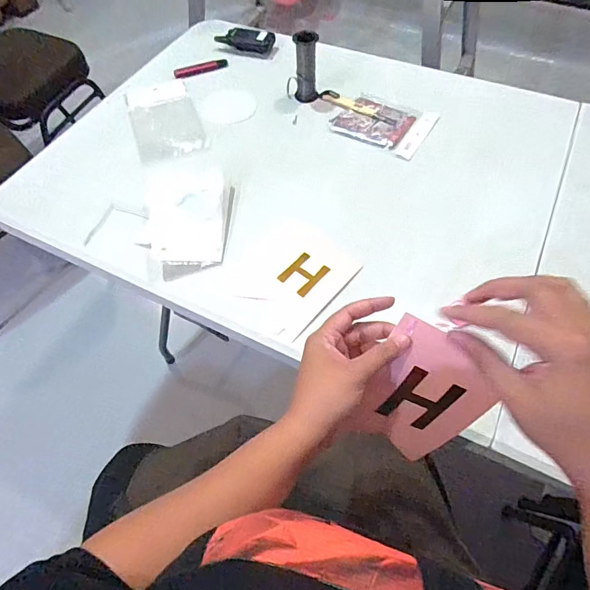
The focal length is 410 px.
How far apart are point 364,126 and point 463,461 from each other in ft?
2.019

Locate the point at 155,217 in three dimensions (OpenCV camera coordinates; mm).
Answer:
(-222, -123, 656)

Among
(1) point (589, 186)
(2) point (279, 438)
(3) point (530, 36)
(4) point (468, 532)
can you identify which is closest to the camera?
(2) point (279, 438)

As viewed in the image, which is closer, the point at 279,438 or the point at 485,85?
the point at 279,438

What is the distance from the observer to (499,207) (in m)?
0.686

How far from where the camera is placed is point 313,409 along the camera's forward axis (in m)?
0.326

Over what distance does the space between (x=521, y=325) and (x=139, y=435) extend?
129.2 centimetres

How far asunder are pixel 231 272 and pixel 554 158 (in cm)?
61.0

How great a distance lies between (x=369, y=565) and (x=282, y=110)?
81.1 centimetres

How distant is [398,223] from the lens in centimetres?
68.7

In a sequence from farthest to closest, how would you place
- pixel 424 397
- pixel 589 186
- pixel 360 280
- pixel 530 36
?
pixel 530 36 > pixel 589 186 > pixel 360 280 > pixel 424 397

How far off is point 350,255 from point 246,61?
58.6cm

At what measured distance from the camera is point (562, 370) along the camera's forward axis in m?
0.239

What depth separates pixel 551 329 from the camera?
24.2 cm

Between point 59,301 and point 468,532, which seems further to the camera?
point 59,301

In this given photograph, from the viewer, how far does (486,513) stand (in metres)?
0.489

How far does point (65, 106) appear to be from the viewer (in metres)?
1.583

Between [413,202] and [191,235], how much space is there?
1.240 ft

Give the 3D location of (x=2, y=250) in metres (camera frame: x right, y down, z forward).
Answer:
(-0.986, -0.151, 1.394)

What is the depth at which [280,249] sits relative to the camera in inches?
25.93

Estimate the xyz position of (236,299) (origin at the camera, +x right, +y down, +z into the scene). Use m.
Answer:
(-0.088, 0.007, 0.622)

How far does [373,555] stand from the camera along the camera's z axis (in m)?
0.243

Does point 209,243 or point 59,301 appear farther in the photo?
point 59,301
